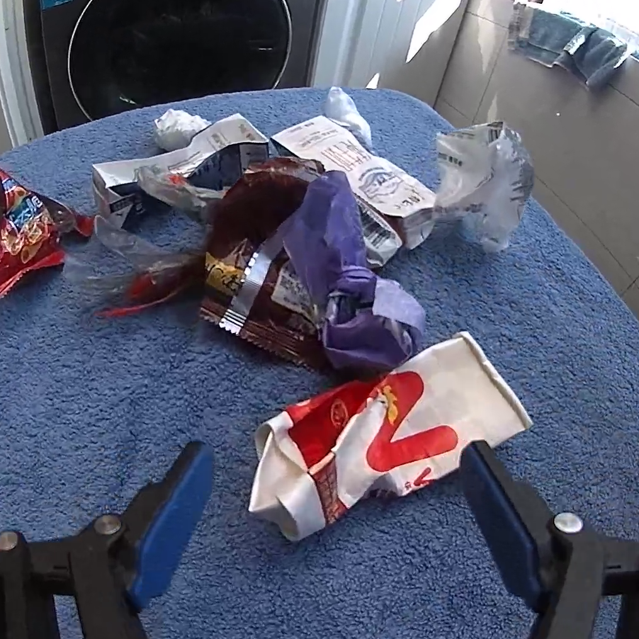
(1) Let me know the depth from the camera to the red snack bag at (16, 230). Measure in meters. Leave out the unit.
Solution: 0.167
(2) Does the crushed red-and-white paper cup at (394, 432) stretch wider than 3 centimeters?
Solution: yes
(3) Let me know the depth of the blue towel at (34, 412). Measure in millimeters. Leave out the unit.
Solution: 153
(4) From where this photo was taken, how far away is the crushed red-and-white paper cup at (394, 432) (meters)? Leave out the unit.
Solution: 0.166
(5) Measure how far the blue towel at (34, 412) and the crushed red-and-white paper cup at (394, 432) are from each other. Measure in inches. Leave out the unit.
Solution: 7.2
